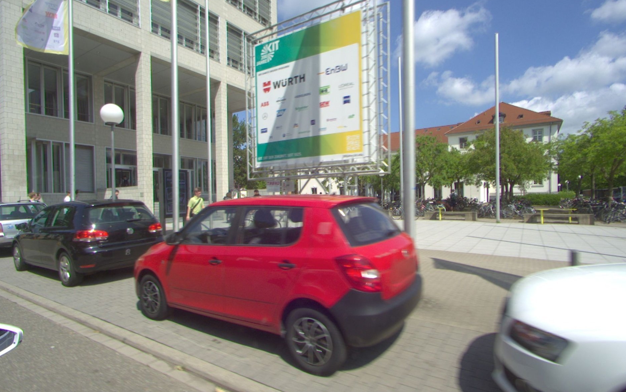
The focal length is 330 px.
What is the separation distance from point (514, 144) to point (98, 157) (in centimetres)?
2655

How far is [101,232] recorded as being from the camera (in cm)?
587

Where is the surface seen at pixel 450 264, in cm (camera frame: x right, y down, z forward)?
(304, 146, 720)

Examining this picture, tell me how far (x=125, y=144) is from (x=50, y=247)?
60.6 ft

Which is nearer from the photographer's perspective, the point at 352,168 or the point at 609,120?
the point at 352,168

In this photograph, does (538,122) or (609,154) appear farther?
(538,122)

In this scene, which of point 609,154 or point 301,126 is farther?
point 609,154

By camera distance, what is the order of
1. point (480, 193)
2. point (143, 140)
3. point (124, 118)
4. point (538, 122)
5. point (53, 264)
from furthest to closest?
point (538, 122), point (480, 193), point (143, 140), point (124, 118), point (53, 264)

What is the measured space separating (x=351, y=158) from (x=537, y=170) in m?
19.9

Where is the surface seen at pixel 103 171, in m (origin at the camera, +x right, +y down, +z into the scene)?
(-13.32, -1.50, 20.90)

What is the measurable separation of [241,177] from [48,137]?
4371cm

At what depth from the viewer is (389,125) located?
281 inches

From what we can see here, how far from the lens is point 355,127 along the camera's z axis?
6.86 metres

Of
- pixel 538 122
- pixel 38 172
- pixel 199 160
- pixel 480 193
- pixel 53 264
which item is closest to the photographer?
pixel 53 264

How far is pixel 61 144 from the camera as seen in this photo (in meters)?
19.5

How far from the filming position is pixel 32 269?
23.8 feet

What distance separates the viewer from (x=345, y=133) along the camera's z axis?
6992 mm

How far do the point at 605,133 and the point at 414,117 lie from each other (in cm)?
2098

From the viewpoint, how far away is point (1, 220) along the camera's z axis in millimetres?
8788

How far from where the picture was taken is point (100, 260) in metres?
5.68

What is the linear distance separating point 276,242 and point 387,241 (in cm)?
129

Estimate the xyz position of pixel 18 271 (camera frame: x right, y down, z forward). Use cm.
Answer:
(-643, 158, 712)

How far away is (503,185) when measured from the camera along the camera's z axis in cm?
2251
